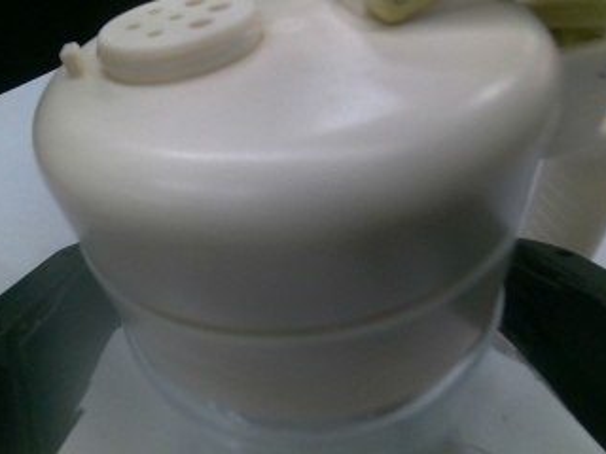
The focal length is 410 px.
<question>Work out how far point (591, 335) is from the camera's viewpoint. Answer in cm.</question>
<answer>Approx. 7.0 cm</answer>
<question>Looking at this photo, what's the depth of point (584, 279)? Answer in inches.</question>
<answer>Approx. 2.9 in</answer>
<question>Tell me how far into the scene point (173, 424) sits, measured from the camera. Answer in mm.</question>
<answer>Approx. 134 mm</answer>
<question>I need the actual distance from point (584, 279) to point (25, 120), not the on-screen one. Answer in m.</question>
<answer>Approx. 0.372 m</answer>
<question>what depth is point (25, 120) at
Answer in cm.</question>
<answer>Approx. 31.1 cm</answer>
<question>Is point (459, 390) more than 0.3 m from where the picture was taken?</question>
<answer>No</answer>
